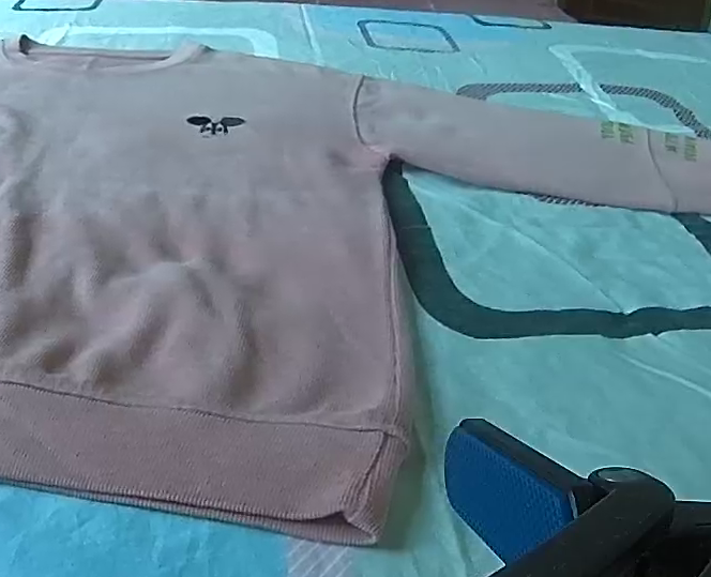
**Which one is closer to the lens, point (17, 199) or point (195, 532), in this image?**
In the comparison between point (17, 199) and point (195, 532), the closer to the camera is point (195, 532).

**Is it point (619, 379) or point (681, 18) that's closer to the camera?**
Of point (619, 379) and point (681, 18), the camera is closer to point (619, 379).

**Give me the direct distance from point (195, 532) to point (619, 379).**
Point (195, 532) and point (619, 379) are 9.3 inches apart.

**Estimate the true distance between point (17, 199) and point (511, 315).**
Measured in 3D, the distance from point (17, 199) to point (511, 315) is 12.3 inches.

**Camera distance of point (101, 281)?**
Point (101, 281) is at a depth of 16.4 inches.

